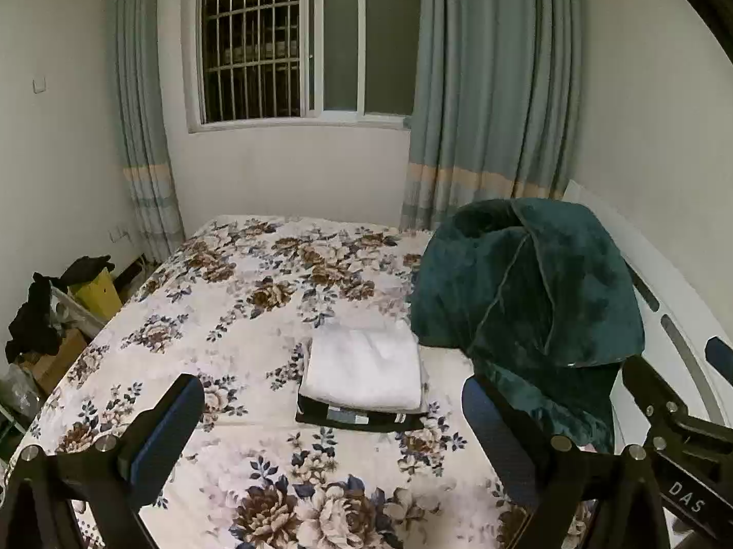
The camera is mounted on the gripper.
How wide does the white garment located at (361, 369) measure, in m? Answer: Probably around 0.250 m.
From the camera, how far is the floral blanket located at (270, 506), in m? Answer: 0.512 m, roughly.
